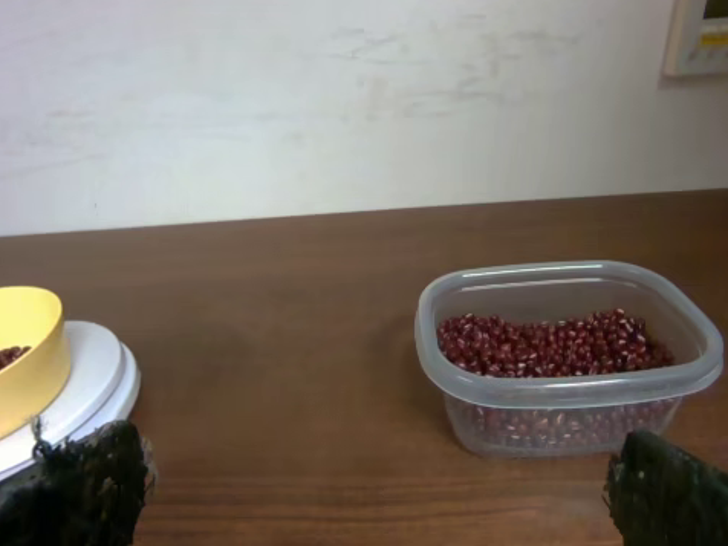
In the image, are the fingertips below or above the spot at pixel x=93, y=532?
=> above
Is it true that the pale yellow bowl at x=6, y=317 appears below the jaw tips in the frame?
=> no
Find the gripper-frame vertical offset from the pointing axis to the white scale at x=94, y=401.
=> down: 0.132 m
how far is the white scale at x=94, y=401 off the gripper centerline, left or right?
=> left: 0.182 m
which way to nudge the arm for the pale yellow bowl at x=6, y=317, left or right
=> left
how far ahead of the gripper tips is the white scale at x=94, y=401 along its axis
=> 0.173 m
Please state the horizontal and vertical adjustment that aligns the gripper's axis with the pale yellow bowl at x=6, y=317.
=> left: 0.260 m; down: 0.098 m
